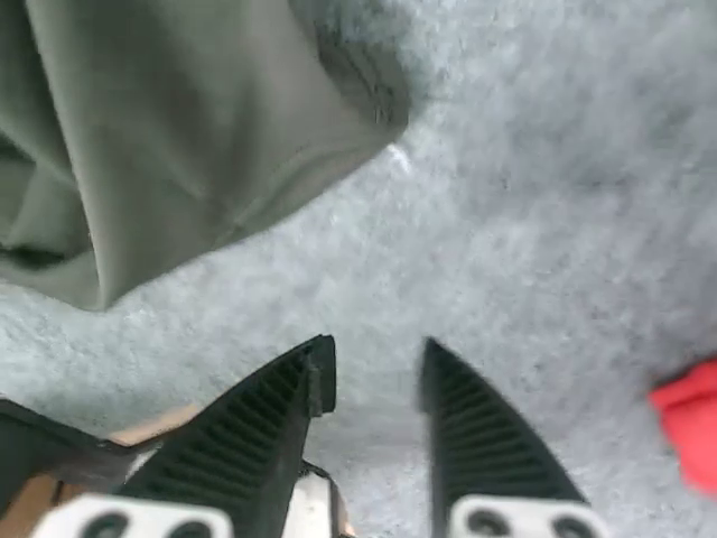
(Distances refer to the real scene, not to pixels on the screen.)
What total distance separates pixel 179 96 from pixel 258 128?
25 mm

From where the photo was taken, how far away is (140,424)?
0.247 metres

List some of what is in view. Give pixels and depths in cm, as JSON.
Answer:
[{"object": "red shirt", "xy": [689, 430], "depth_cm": 19.7}, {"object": "dark olive shirt", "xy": [169, 135], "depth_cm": 14.1}]

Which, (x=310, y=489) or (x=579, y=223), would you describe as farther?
(x=310, y=489)

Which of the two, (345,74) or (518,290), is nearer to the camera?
(345,74)

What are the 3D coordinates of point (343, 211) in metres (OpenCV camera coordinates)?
(-0.010, -0.021, 0.184)

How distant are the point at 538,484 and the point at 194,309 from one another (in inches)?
6.41

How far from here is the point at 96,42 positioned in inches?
4.66

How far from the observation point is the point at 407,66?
0.519ft

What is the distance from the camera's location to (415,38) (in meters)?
0.154

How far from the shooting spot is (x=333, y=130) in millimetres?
160

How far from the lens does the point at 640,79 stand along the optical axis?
0.514ft

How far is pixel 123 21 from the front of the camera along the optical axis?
0.123 metres

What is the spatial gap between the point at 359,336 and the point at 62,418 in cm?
15.6

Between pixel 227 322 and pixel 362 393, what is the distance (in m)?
0.067

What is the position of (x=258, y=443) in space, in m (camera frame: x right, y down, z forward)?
(-0.021, 0.033, 0.095)

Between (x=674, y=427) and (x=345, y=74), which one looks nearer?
(x=345, y=74)

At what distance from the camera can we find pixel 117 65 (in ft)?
0.406
